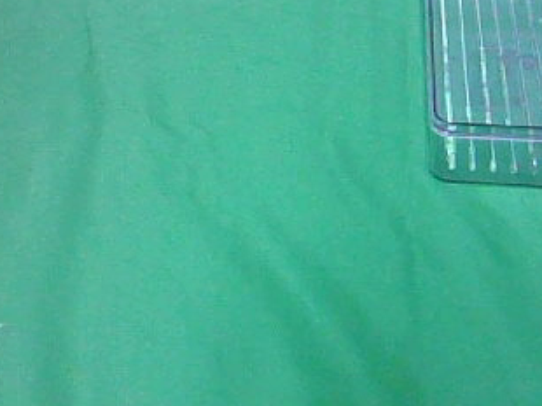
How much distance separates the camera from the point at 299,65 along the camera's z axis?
50.8 centimetres

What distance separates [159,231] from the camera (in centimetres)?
43.8

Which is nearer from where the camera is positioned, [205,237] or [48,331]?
[48,331]

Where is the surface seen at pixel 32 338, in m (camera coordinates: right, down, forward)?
(-0.108, 0.061, 0.404)

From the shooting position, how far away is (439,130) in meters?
0.428

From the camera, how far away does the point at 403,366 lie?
39.2 cm

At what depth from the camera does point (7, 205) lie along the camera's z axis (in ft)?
1.475

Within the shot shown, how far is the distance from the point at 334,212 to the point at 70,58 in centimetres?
19.0

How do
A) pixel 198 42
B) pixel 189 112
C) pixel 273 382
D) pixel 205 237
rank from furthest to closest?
pixel 198 42 > pixel 189 112 > pixel 205 237 > pixel 273 382

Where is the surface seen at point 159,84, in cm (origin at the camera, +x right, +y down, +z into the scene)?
(-6.4, -6.8, 50.0)

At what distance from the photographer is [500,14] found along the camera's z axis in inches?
21.02

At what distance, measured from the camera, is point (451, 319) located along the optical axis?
0.406 m

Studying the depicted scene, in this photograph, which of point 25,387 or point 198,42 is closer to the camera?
point 25,387

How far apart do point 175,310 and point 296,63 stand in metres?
0.176

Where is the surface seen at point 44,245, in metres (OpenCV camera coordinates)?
(-0.111, 0.021, 0.434)

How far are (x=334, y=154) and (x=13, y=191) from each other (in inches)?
6.67

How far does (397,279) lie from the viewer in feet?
1.375

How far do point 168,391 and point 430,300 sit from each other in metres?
0.129

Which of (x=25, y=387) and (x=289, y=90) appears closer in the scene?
(x=25, y=387)

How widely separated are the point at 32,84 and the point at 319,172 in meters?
0.176

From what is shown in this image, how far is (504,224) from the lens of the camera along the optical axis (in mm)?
438

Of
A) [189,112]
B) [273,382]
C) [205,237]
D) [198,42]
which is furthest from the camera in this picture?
[198,42]

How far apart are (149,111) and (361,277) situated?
0.158 metres
